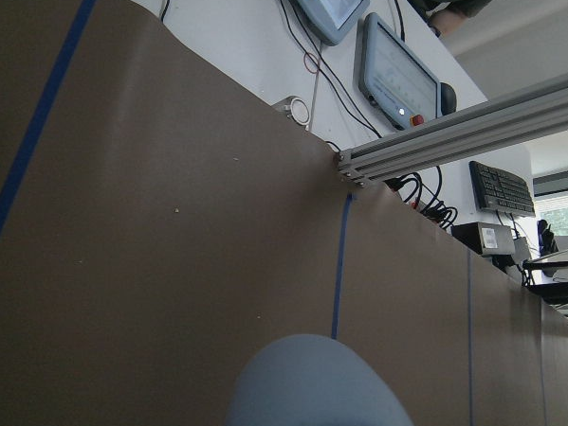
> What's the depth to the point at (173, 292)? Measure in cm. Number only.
42.6
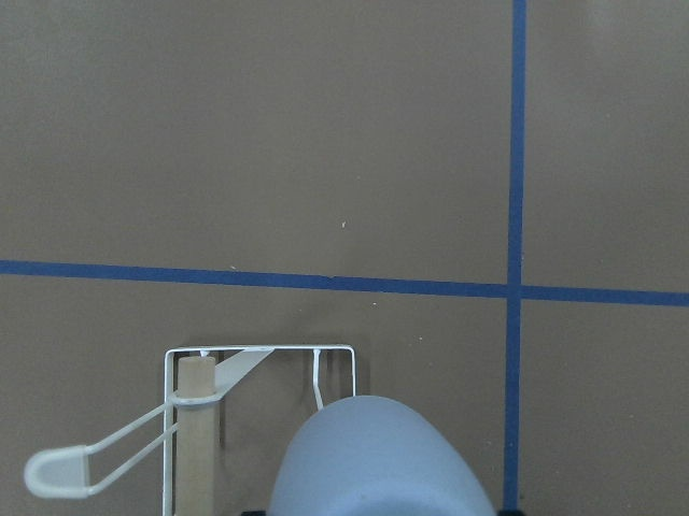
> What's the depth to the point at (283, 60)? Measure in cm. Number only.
38.0
